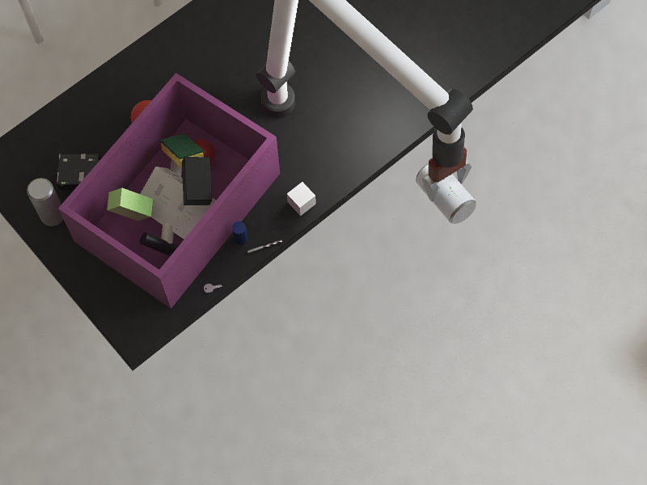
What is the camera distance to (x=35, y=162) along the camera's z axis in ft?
9.195

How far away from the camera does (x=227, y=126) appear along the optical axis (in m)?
2.714

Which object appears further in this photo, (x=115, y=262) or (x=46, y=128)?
(x=46, y=128)

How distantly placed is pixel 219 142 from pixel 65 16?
1.386 meters

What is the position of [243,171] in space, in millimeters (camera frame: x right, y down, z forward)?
(-160, -142, 2598)

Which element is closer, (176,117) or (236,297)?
(176,117)

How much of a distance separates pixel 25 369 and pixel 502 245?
1.373 meters

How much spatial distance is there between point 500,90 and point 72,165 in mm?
1554

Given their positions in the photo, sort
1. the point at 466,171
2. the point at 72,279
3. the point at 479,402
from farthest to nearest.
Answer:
the point at 479,402, the point at 72,279, the point at 466,171

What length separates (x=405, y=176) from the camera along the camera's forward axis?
147.72 inches

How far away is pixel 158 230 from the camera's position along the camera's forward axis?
8.965ft

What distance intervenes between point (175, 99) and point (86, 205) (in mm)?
295

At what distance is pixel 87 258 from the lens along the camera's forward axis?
2713 mm

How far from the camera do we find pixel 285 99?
9.210ft

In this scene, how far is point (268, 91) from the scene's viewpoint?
2775mm

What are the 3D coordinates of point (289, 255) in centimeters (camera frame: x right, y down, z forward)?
(-9.7, 3.8, 366.0)

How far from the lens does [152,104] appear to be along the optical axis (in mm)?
2661

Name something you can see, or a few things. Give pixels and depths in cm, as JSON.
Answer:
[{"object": "block", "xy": [129, 204], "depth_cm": 261.6}, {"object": "cylinder", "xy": [239, 233], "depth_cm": 266.6}]
